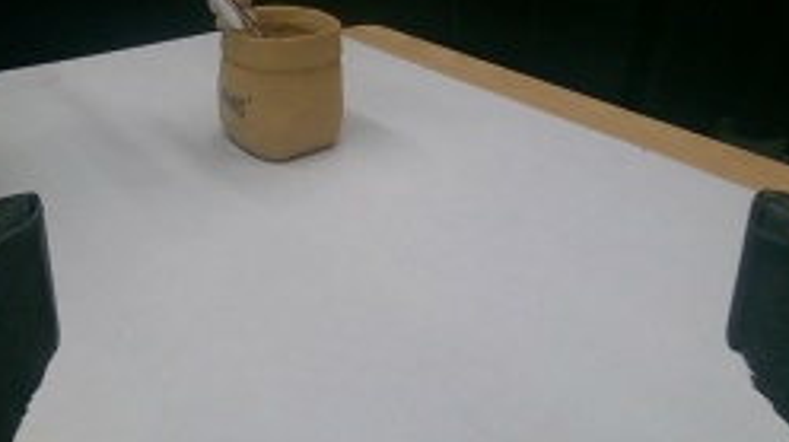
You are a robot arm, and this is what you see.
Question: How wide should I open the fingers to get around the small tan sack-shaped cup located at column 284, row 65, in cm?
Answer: 7.3 cm

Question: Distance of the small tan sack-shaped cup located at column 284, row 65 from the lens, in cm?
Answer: 39.6 cm

